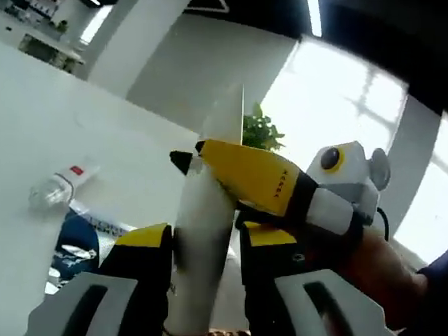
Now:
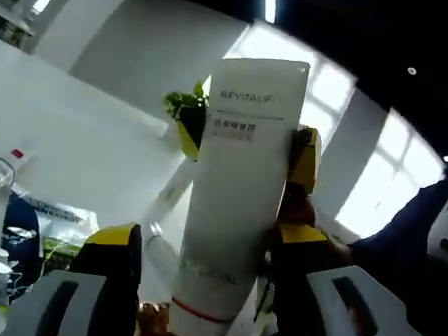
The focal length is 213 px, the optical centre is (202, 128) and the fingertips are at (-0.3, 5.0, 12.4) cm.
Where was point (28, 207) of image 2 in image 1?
[88, 226]
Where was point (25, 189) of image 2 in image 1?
[85, 207]
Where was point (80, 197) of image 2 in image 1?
[147, 218]
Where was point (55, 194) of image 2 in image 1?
[120, 214]
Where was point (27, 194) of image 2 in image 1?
[87, 212]
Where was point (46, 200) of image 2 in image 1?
[109, 220]
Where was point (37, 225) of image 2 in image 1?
[97, 245]
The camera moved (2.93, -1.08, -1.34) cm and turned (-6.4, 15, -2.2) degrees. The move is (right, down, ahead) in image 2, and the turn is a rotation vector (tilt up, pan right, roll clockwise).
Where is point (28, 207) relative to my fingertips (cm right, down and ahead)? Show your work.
Match in image 1: (88, 226)
Lens distortion: too large to triangulate
Depth by eye ≈ 15.8 cm
Right of the camera ≈ -18.6 cm
Down from the camera ≈ 8.4 cm
Offset = (right, down, depth) − fingertips = (-18.6, 8.4, 15.8) − (-0.3, 5.0, 12.4) = (-18.3, 3.4, 3.4) cm
Between the fingers? no
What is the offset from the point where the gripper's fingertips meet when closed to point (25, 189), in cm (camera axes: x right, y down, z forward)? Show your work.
Match in image 1: (85, 207)
Lens distortion: too large to triangulate
Depth by eye ≈ 17.7 cm
Right of the camera ≈ -20.8 cm
Down from the camera ≈ 7.1 cm
Offset = (right, down, depth) − fingertips = (-20.8, 7.1, 17.7) − (-0.3, 5.0, 12.4) = (-20.5, 2.1, 5.3) cm
Between the fingers? no
